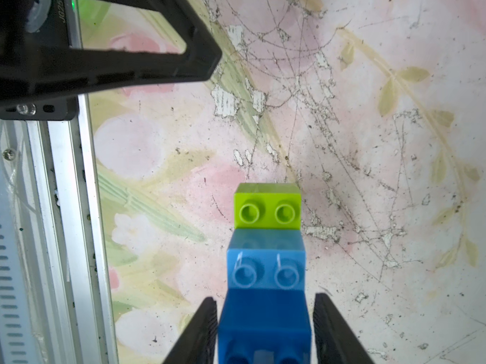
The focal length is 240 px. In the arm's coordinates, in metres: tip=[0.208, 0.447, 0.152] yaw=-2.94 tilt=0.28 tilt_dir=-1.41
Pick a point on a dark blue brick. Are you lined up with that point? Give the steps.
Dark blue brick: at (264, 326)
Where the gripper would land: (264, 309)
Gap right in the picture: about 0.000 m
Gap up in the picture: about 0.005 m, after correcting for the viewing angle (in raw pixels, the point is below the landing spot)
Picture right, in the arm's axes = (cos(yaw), sin(yaw)) = (cos(-2.94), sin(-2.94)) = (-0.980, -0.200)
Picture up, in the arm's axes = (-sin(yaw), cos(yaw)) = (0.200, -0.980)
Move = gap right * picture right + gap up * picture up = 0.000 * (-0.980, -0.200) + 0.005 * (0.200, -0.980) = (0.001, -0.005) m
Goal = tip + move = (0.208, 0.447) + (0.001, -0.005) = (0.209, 0.442) m
Distance to move = sqrt(0.001^2 + (-0.005)^2) = 0.005 m
Lined up (within 0.02 m)? 0.005 < 0.02, so yes
